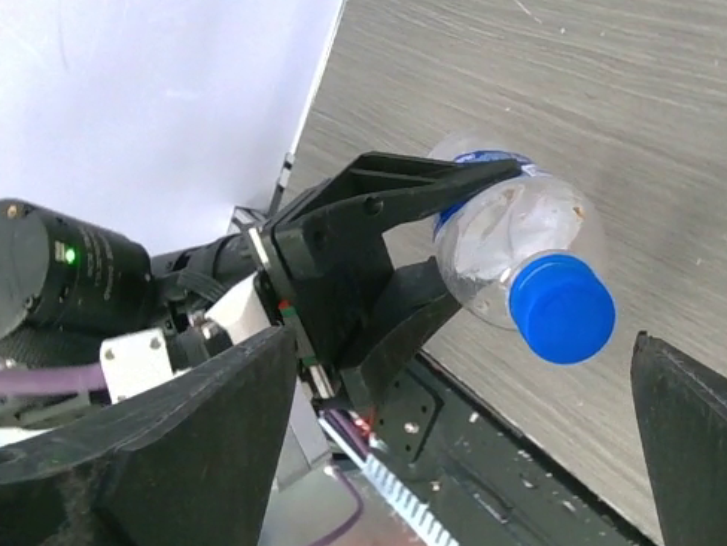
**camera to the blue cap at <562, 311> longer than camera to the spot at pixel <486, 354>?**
No.

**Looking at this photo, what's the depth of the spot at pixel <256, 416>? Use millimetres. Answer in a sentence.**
The estimated depth of the spot at pixel <256, 416> from the camera is 130 millimetres.

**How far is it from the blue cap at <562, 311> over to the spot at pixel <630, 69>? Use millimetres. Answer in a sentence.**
The estimated distance from the spot at pixel <630, 69> to the blue cap at <562, 311> is 312 millimetres.

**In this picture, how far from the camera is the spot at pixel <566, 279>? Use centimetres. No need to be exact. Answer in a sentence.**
From the viewpoint of this photo, the spot at pixel <566, 279> is 19 centimetres away.

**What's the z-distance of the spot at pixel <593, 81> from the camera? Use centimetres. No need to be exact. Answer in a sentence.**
The distance from the camera to the spot at pixel <593, 81> is 45 centimetres.

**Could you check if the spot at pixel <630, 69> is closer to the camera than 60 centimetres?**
Yes.

